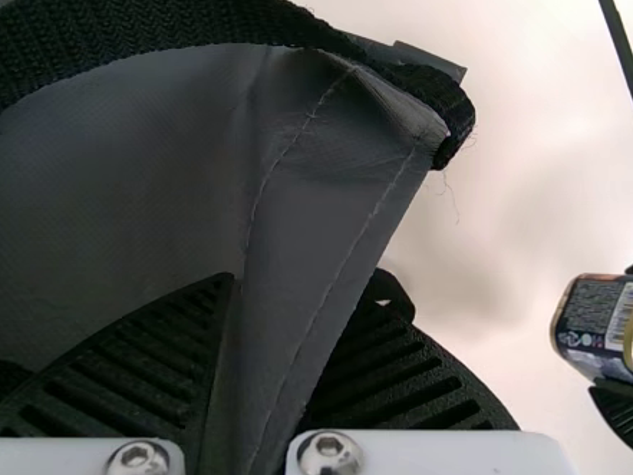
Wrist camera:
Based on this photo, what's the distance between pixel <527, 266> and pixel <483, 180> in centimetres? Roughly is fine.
That's roughly 7 cm.
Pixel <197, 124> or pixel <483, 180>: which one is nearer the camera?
Pixel <197, 124> is closer.
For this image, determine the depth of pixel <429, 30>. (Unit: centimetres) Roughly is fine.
42 cm from the camera.
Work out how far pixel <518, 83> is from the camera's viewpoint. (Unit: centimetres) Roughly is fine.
Estimated at 43 cm.
